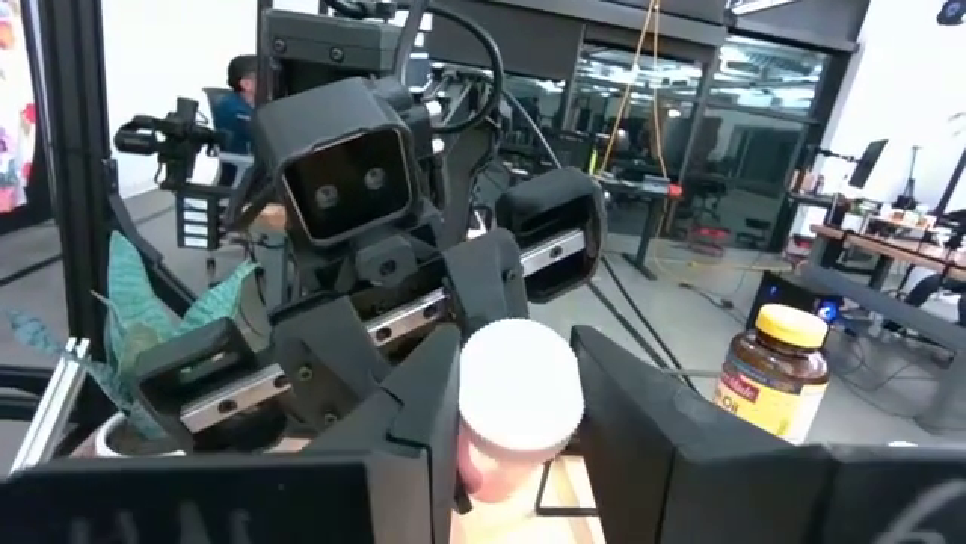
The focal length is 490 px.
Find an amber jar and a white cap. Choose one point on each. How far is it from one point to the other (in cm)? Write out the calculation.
Amber jar: at (773, 383), depth ≈ 36.8 cm
White cap: at (521, 393), depth ≈ 8.9 cm
Gap across the image ≈ 22.4 cm
Depth gap = 36.8 - 8.9 = 27.9 cm
Total distance = √(gap across the image² + depth gap²) = √(22.4² + 27.9²) = 35.8 cm
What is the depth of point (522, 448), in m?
0.084
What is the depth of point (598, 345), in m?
0.093
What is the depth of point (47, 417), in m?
0.487
